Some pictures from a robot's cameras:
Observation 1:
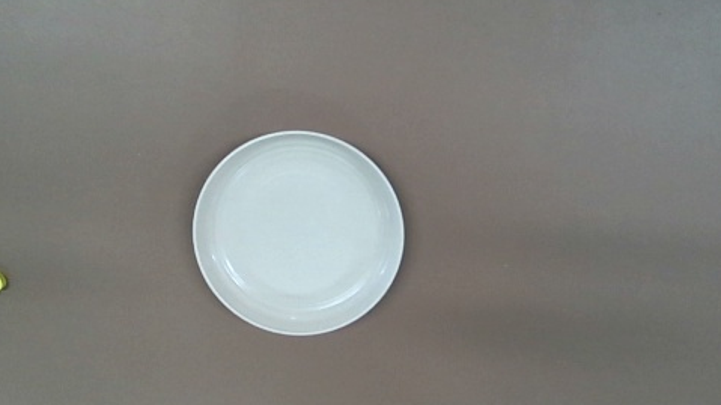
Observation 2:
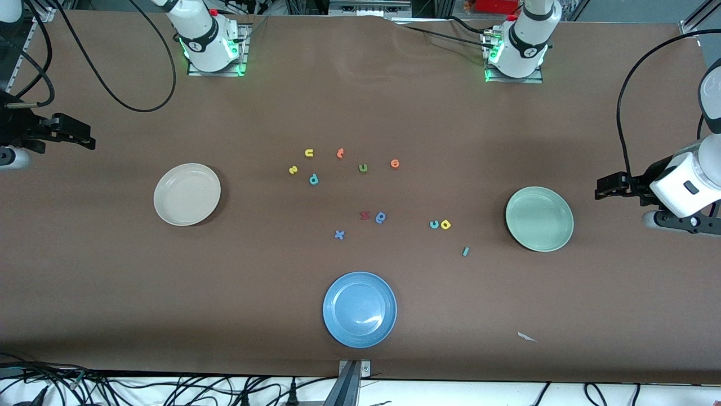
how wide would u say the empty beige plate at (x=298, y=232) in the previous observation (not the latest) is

200 mm.

